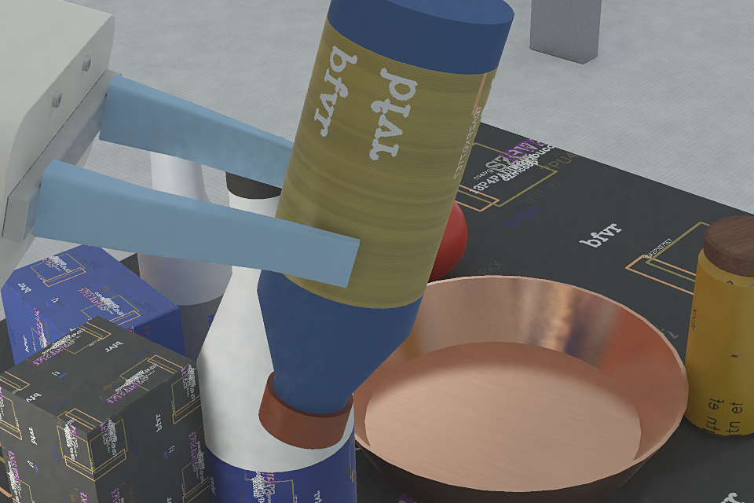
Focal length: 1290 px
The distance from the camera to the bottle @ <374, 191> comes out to 372 mm.
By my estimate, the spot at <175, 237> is 368 mm from the camera.
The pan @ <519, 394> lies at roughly 896 mm from the camera.
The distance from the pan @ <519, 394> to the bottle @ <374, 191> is 547 mm.
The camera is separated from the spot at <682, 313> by 987 mm.
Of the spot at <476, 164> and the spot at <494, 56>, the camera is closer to the spot at <494, 56>.
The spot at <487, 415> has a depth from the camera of 877 mm.
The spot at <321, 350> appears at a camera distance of 398 mm.
